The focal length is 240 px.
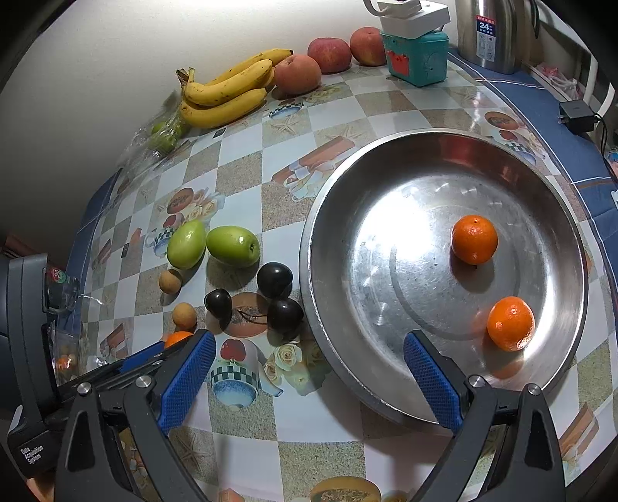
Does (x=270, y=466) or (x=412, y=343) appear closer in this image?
(x=412, y=343)

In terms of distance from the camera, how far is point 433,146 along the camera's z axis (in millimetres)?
173

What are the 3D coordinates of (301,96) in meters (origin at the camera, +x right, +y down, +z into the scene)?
(-0.009, -0.257, 0.293)

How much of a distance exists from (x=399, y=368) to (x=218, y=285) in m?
0.174

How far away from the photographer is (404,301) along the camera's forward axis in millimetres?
160

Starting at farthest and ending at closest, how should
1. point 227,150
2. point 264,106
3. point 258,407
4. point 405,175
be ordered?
point 264,106 > point 227,150 > point 405,175 > point 258,407

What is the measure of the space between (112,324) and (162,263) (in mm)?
142

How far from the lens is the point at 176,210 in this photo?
28.3 cm

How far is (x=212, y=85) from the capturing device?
280 millimetres

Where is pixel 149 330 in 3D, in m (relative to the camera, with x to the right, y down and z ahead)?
(-0.187, 0.076, 0.227)

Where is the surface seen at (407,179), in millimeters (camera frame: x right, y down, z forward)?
(89, -77, 189)

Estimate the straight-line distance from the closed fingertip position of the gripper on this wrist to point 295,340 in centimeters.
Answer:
5.1

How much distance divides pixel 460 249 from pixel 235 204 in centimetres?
22.0

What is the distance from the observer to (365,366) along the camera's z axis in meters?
0.136

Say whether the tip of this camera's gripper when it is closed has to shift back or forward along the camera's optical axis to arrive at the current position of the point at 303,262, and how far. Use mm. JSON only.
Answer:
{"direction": "forward", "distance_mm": 29}

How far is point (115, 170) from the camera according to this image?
48.5 centimetres

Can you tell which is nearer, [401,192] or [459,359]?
[459,359]

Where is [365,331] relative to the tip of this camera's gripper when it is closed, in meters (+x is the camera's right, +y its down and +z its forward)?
(0.039, 0.009, 0.028)

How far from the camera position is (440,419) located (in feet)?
0.209

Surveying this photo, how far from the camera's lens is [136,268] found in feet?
0.900

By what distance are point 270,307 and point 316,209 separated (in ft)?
0.264

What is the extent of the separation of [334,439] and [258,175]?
267 millimetres

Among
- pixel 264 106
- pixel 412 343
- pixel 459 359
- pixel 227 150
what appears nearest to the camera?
pixel 412 343

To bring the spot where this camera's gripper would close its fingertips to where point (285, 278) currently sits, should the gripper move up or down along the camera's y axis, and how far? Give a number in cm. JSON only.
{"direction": "up", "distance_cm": 2.6}

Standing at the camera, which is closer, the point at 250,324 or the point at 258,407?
the point at 258,407

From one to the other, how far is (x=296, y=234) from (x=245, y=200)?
7.9 cm

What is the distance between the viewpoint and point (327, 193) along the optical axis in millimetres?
172
